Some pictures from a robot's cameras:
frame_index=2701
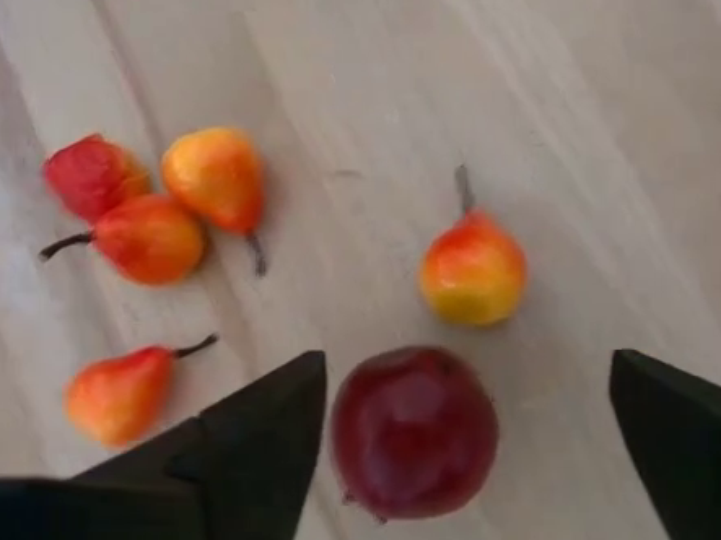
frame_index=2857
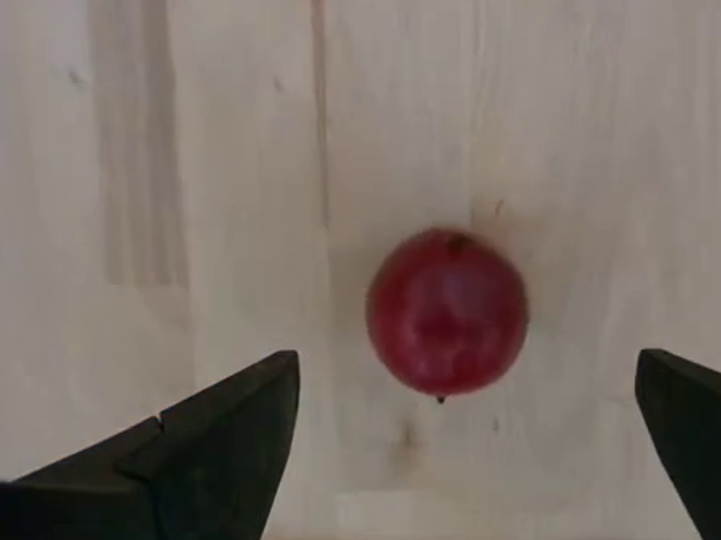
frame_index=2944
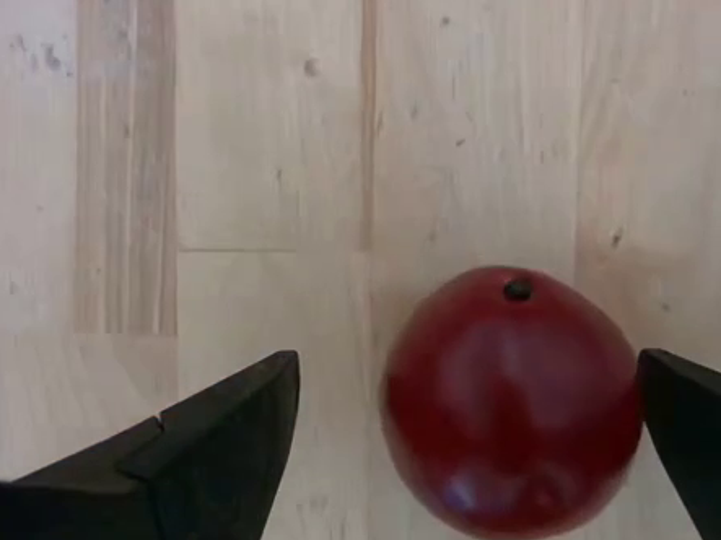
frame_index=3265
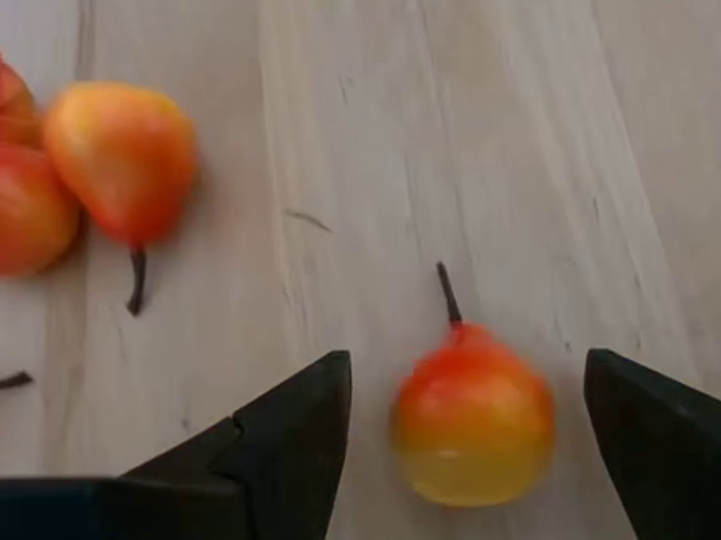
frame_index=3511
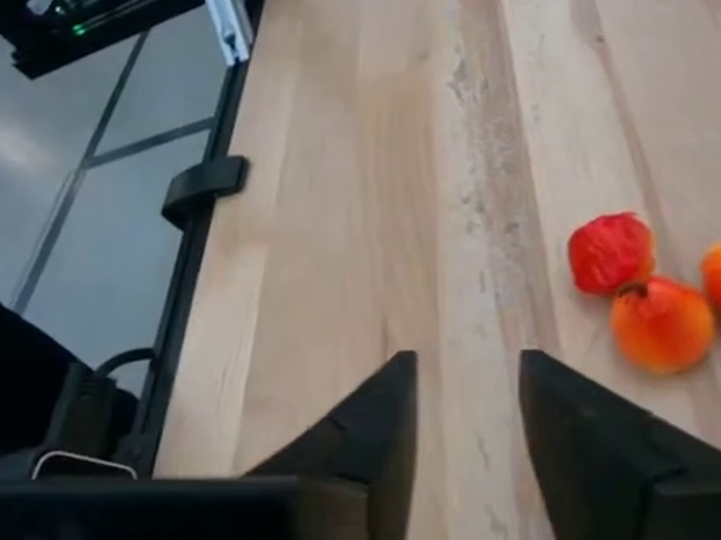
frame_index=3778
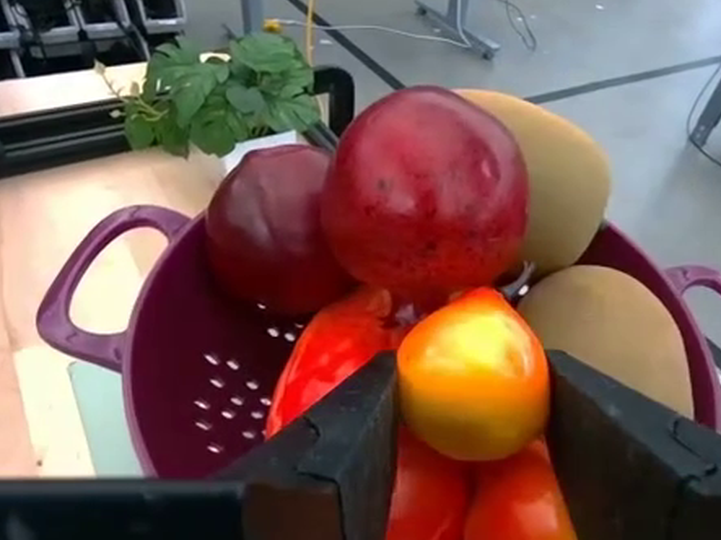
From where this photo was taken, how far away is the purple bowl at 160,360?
13.3 cm
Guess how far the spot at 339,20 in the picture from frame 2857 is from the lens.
16.6 cm
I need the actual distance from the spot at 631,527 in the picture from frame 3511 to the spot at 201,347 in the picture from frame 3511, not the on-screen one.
23.8 cm
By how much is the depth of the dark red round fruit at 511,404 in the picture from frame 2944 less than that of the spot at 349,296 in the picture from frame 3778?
6.4 cm
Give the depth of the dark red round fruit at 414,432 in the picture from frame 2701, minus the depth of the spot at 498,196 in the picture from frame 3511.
-10.4 cm
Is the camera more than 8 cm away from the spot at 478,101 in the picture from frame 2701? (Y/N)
Y
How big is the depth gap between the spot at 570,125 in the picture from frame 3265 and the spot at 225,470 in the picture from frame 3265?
7.1 cm
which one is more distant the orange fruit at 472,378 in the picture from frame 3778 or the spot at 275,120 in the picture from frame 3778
the spot at 275,120 in the picture from frame 3778
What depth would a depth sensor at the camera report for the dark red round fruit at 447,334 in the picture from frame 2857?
14.2 cm
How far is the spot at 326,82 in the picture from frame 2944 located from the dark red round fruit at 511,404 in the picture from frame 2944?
8.4 cm
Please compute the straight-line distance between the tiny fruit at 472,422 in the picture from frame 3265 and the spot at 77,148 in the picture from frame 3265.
9.6 cm
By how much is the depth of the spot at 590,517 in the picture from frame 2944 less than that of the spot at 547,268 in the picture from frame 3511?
12.0 cm
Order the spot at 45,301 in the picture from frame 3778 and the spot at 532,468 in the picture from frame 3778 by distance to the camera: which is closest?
the spot at 532,468 in the picture from frame 3778
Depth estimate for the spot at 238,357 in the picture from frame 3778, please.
15.7 cm
